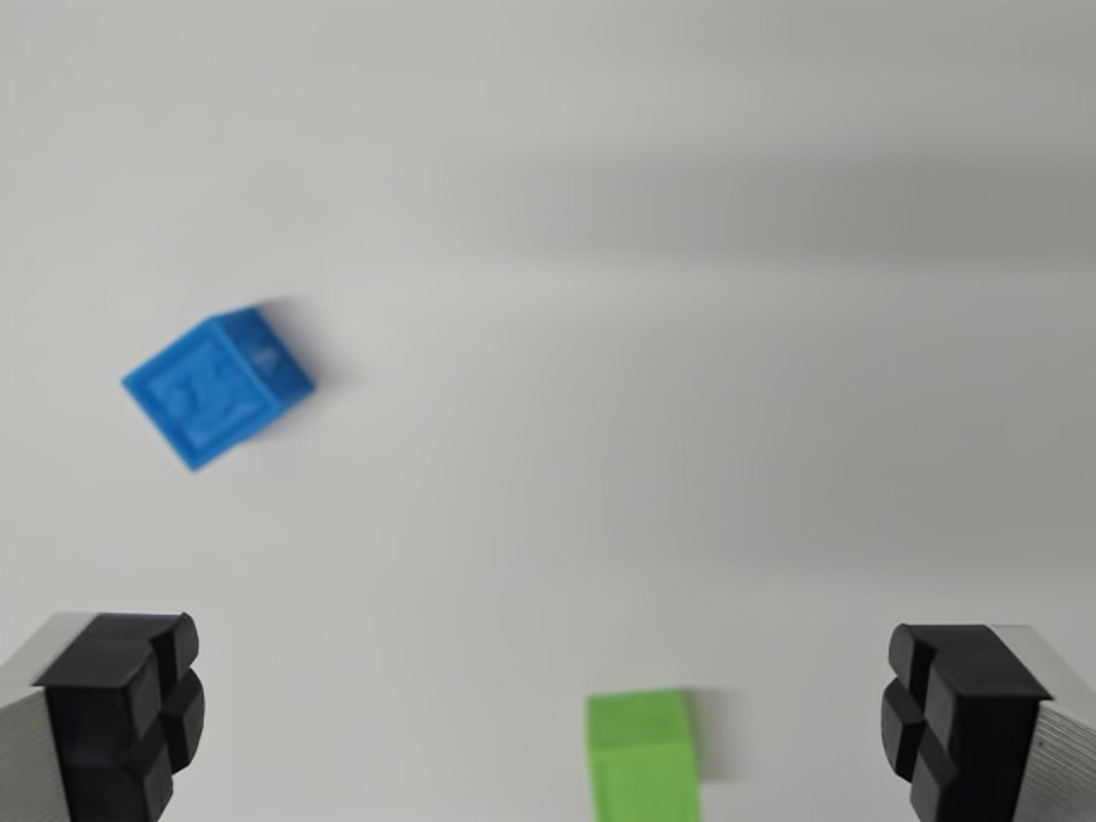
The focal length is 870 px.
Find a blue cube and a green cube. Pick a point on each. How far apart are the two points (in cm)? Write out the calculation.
Blue cube: pixel (218, 386), depth ≈ 40.8 cm
Green cube: pixel (644, 756), depth ≈ 43.8 cm
Gap in the image plane ≈ 27.5 cm
Depth gap = 43.8 - 40.8 = 3.0 cm
Distance = √(gap in the image plane² + depth gap²) = √(27.5² + 3.0²) = 27.7 cm
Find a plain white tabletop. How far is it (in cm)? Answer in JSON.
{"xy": [685, 394], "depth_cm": 44.9}
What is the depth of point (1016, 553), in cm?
45.8
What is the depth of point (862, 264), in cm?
43.3
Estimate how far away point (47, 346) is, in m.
0.46
